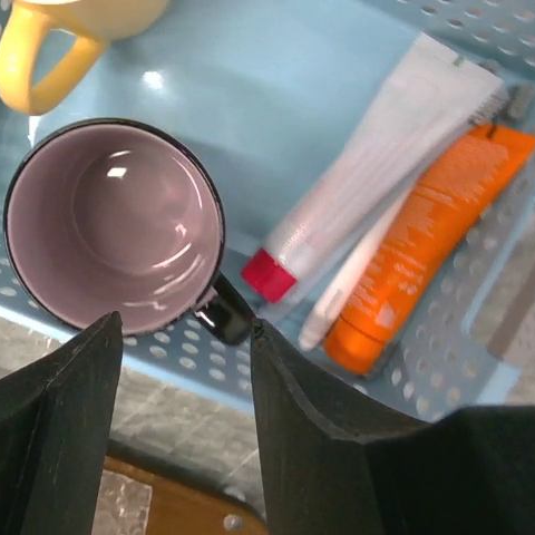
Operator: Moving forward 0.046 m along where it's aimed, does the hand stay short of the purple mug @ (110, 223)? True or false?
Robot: true
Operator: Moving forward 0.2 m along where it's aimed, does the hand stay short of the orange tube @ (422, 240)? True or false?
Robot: false
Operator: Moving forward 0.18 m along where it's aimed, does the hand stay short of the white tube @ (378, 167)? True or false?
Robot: false
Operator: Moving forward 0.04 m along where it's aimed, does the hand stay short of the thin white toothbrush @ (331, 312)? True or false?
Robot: true
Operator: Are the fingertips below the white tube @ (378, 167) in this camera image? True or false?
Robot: True.
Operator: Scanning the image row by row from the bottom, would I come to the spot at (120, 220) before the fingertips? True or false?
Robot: False.
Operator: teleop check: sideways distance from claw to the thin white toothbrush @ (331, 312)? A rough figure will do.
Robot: 8 cm to the right, approximately.
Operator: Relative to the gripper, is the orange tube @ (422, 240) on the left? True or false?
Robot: false
